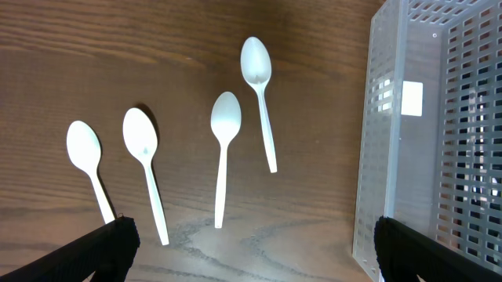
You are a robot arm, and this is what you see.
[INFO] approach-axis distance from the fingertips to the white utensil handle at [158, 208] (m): 0.171
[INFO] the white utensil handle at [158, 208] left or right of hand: left
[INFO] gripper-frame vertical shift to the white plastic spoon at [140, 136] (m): 0.057 down
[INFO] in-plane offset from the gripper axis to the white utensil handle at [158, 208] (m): 0.115 to the left and 0.137 down
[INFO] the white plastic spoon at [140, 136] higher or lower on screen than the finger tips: higher
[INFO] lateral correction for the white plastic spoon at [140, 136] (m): 0.135 to the left
